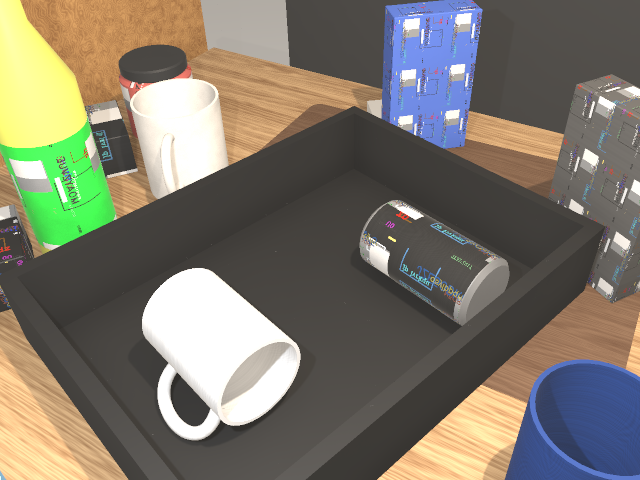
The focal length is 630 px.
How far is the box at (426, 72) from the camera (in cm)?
70.7
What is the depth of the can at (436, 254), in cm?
54.4
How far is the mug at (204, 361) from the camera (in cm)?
46.9
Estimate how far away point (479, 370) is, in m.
0.483
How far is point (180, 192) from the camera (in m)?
0.587
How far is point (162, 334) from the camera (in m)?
0.459
